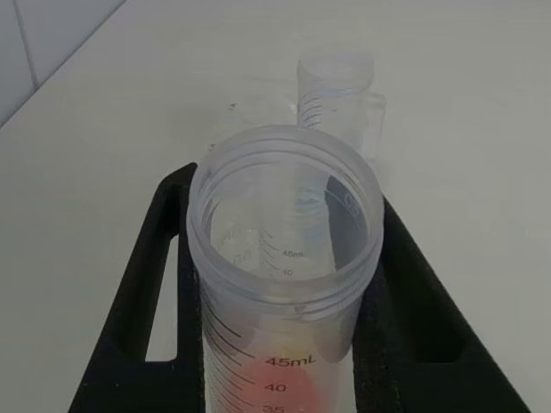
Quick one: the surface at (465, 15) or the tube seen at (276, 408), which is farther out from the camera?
the surface at (465, 15)
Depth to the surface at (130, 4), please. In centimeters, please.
54.6 centimeters
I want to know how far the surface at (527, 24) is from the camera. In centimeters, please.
55.3 centimeters
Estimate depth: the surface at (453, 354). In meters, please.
0.083 meters
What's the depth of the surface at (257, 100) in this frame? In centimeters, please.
43.8 centimeters
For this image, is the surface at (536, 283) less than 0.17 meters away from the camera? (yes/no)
no
